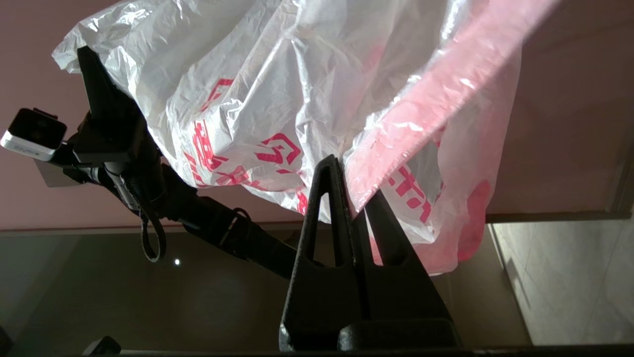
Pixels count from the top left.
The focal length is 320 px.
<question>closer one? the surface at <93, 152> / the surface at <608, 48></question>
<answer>The surface at <93, 152>.</answer>
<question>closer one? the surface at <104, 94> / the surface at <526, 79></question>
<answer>The surface at <104, 94>.</answer>
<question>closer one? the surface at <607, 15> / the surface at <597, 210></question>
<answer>The surface at <607, 15>.</answer>
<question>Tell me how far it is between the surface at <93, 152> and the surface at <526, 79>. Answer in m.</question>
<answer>0.660m.</answer>
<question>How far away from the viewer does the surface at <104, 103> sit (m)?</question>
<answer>0.304m.</answer>
